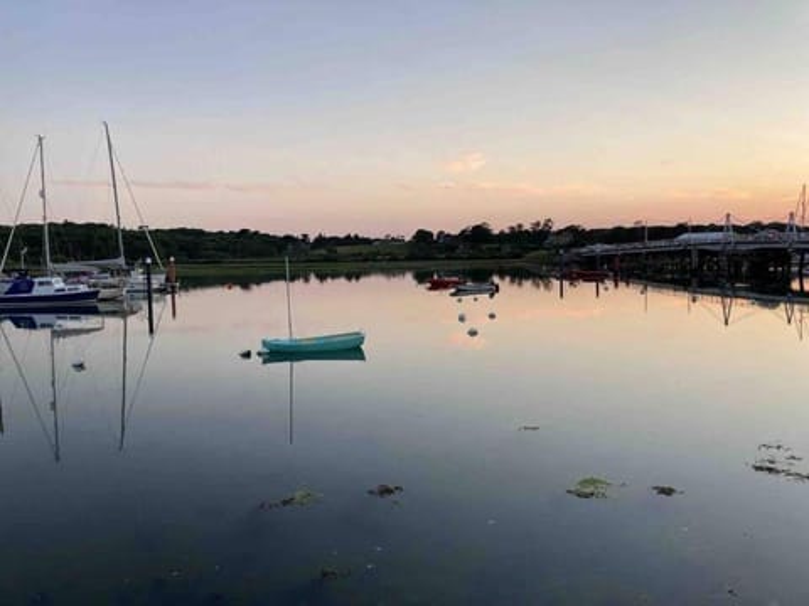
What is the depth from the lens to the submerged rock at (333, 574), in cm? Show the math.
Edge pixels: (319, 574), (349, 574)
Actual size across the line of sight ≈ 39.0 cm
Apparent size = 349 - 319 = 30 px
Focal length ≈ 740 px
Depth = focal length · actual size / apparent size = 740 · 39.0 / 30 = 962.0 cm
